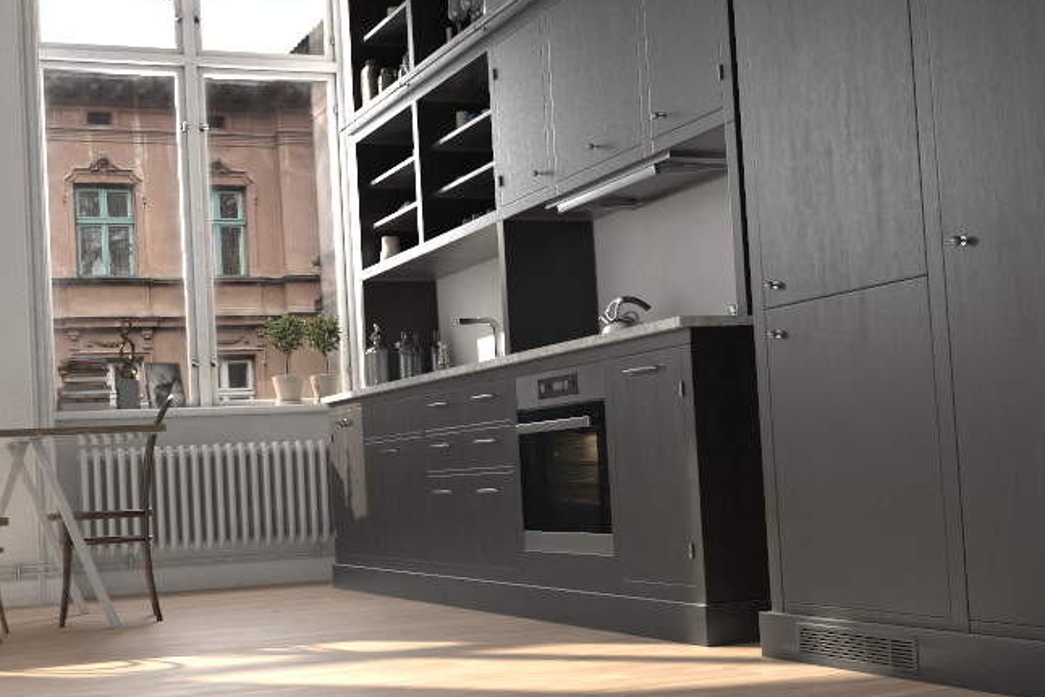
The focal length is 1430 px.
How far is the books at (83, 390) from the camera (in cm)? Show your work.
Edge pixels: (57, 391), (110, 391)
Actual size: about 27.7 cm
Apparent size = 110 - 57 = 53 px
Distance = focal length * actual size / apparent size = 1430 * 27.7 / 53 = 747.4 cm
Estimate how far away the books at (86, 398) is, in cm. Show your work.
Edge pixels: (56, 399), (109, 399)
Actual size: about 27.4 cm
Apparent size = 109 - 56 = 53 px
Distance = focal length * actual size / apparent size = 1430 * 27.4 / 53 = 739.3 cm
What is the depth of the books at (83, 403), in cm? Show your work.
Edge pixels: (56, 403), (109, 403)
Actual size: about 27.9 cm
Apparent size = 109 - 56 = 53 px
Distance = focal length * actual size / apparent size = 1430 * 27.9 / 53 = 752.8 cm
